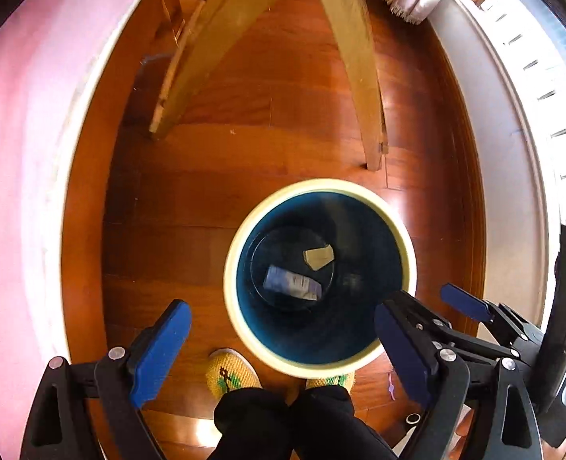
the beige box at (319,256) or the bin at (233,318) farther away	The beige box.
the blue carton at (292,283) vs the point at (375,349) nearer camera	The point at (375,349).
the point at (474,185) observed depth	57.3 cm.
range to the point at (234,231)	49.8 cm.
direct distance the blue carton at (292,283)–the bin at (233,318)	26.2 cm.
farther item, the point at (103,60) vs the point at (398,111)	The point at (398,111).
